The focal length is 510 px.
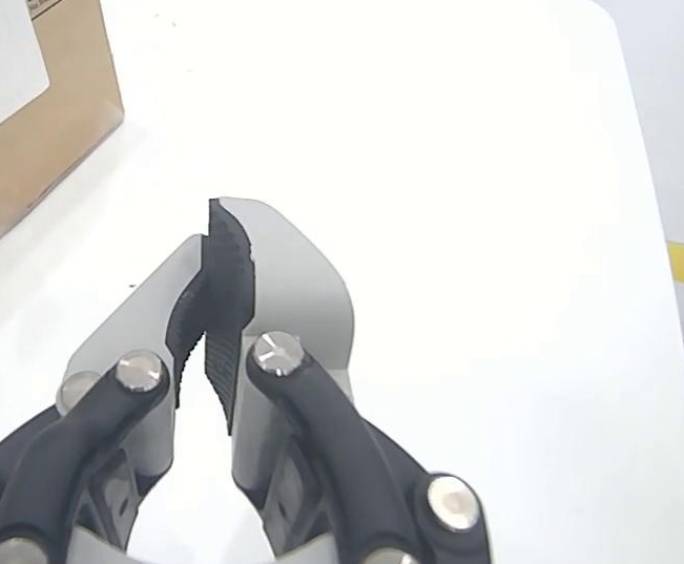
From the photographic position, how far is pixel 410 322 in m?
0.291

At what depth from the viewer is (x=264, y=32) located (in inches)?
15.75

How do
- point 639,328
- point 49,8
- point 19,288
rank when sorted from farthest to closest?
1. point 639,328
2. point 19,288
3. point 49,8

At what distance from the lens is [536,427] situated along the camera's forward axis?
10.91 inches

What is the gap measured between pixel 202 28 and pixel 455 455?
361 millimetres

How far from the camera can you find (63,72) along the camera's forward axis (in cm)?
24.6

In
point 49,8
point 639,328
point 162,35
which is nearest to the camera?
point 49,8

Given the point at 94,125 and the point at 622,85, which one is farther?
the point at 622,85

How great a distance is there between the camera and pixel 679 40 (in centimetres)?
169.5

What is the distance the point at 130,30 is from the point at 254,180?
0.193 metres

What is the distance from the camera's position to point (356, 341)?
279 mm

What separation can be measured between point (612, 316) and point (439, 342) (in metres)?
0.103

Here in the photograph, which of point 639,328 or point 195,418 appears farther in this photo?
point 639,328

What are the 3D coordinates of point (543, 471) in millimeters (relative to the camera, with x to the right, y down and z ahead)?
(91, 89, 267)

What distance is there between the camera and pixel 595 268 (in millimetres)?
335

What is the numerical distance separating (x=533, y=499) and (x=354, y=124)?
0.245 meters

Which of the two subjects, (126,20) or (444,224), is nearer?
(444,224)

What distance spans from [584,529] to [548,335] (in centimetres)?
9.4

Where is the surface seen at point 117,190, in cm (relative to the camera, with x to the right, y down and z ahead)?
(-14.4, -5.6, 29.7)

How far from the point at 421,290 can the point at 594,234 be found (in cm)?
12.3

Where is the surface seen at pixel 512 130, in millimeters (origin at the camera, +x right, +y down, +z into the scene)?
(117, -106, 384)

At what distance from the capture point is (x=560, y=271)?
32.8cm

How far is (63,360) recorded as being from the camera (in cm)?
23.8
